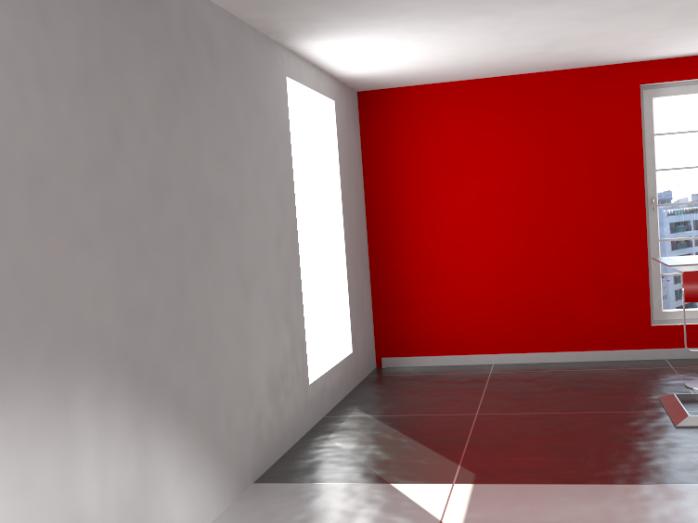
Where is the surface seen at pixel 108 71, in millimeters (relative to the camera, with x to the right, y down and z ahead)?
(-948, -747, 3268)

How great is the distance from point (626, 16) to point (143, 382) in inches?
154

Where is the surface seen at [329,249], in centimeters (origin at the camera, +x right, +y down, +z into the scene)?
(-17, -10, 692)

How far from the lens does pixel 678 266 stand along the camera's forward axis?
4.94 meters

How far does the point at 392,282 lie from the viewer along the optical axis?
7.72 metres

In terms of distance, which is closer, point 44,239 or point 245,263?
point 44,239

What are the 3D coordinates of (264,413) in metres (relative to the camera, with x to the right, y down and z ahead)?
(-0.49, 0.88, 4.75)

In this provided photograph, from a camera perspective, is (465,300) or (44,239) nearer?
(44,239)

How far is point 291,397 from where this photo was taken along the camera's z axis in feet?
17.3

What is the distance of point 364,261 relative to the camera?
7.57 meters

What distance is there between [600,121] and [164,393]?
504cm

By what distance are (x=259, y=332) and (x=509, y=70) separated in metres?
3.67

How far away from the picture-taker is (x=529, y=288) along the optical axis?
24.4 feet

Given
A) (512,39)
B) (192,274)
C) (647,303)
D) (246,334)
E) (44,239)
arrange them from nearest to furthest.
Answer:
(44,239) < (192,274) < (246,334) < (512,39) < (647,303)

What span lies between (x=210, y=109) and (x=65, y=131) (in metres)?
1.37

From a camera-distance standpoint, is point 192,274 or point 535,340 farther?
point 535,340

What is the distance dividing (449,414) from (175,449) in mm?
2601

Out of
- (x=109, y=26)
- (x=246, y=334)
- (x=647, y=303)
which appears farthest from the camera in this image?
(x=647, y=303)

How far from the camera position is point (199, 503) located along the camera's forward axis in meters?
3.83

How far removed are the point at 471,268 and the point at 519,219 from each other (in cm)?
62

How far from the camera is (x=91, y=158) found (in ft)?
10.2

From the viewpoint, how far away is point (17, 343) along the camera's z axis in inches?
103

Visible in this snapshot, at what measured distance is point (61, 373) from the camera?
2832 millimetres
